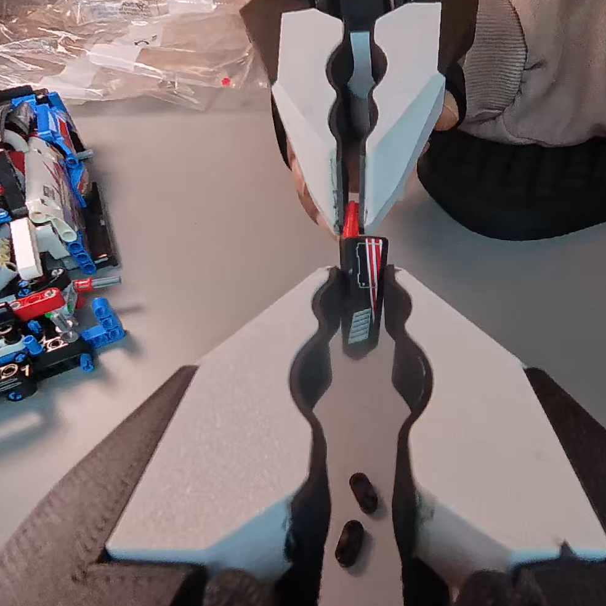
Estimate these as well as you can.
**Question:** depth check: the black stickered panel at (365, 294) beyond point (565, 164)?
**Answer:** No

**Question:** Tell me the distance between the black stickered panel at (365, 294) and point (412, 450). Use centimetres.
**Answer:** Roughly 7.5 cm in a straight line.

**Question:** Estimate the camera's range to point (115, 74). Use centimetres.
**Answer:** Its depth is about 46.9 cm.

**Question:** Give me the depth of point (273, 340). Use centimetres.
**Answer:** Point (273, 340) sits about 10.3 cm away.

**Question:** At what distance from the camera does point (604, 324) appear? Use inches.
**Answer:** Somewhere near 8.8 in.

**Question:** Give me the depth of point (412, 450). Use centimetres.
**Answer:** It's about 7.6 cm away.

